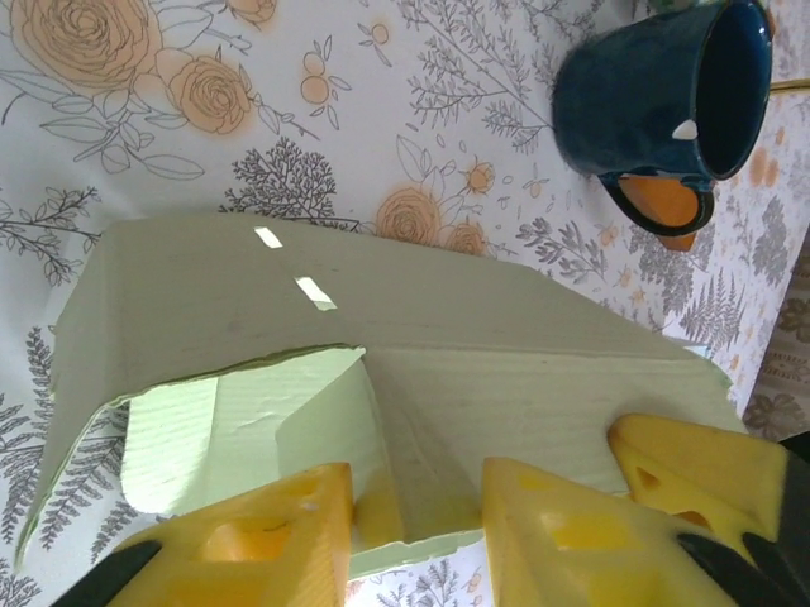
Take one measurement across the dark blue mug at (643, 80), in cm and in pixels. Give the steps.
Physical size ≈ 11.4 cm
Edge pixels: (583, 42), (752, 149)
Size in the image = √((752 - 583)² + (149 - 42)²) = 200 px
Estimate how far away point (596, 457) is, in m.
0.122
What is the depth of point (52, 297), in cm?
16.6
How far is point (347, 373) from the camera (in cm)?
10.8
